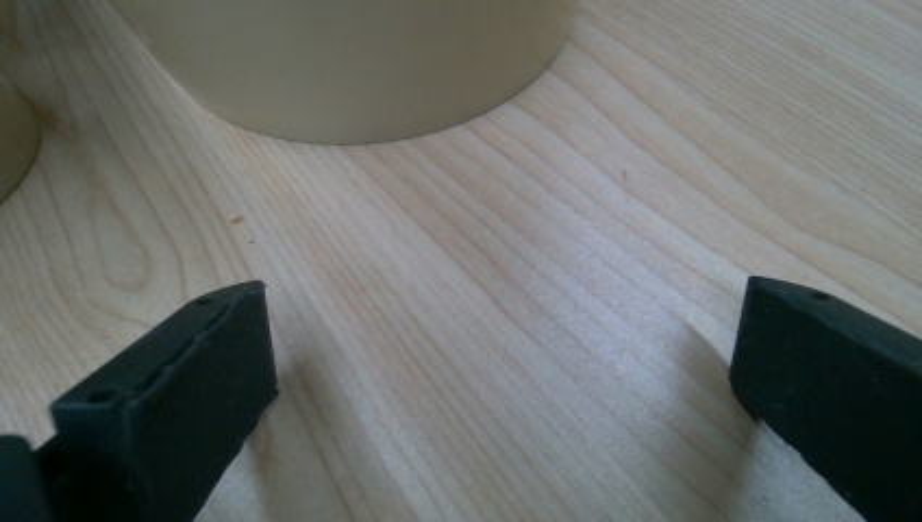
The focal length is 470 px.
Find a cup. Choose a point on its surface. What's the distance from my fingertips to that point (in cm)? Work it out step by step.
Where the fingertips would meet: at (497, 288), depth ~ 11.2 cm
Cup: at (320, 70), depth ~ 10.0 cm
Ahead = object depth - fingertip depth = 10.0 - 11.2 = -1.2 cm
Right of the fingertips ~ -3.8 cm
Down from the fingertips ~ -4.7 cm
Straight-line distance = sqrt(ahead**2 + right**2 + down**2) = sqrt((-1.2)**2 + (-3.8)**2 + (-4.7)**2) = 6.2 cm
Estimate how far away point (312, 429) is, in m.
0.091
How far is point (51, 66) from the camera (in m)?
0.137
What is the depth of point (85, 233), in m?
0.112
